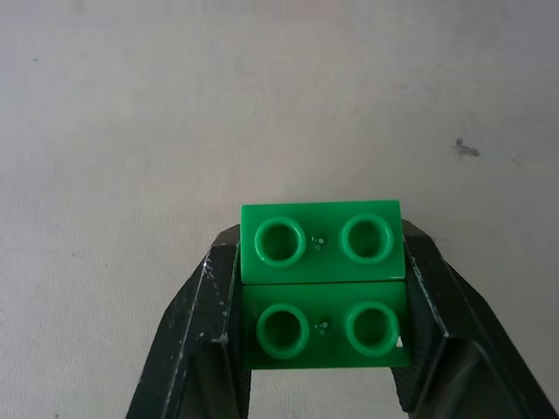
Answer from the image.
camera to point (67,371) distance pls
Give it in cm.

10.3 cm

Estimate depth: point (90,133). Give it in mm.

113 mm

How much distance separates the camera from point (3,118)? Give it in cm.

11.5 cm

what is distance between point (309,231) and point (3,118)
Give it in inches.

4.5 in

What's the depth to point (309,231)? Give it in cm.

7.3 cm

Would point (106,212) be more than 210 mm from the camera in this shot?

no

